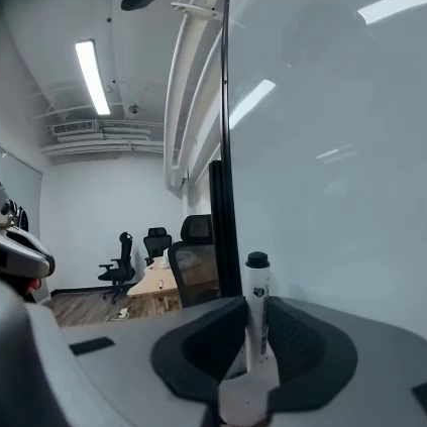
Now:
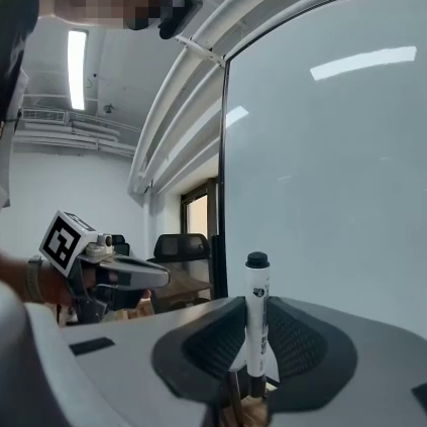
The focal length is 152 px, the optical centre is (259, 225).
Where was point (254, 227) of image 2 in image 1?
[281, 89]
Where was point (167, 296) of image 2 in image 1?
[196, 283]
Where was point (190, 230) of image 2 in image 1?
hidden
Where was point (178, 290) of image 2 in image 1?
[207, 276]
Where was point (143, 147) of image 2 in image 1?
[170, 135]
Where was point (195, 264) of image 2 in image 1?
hidden
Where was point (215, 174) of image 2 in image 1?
hidden
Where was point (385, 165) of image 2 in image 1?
out of view
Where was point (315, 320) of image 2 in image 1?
on the gripper
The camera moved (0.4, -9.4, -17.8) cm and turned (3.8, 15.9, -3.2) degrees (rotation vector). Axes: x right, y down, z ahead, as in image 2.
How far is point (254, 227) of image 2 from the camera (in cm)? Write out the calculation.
In image 1: (281, 89)
Lens distortion: too large to triangulate
Depth ≈ 27.2 cm
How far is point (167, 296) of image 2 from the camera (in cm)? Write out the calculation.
In image 1: (196, 283)
Lens distortion: too large to triangulate
Depth ≈ 82.8 cm
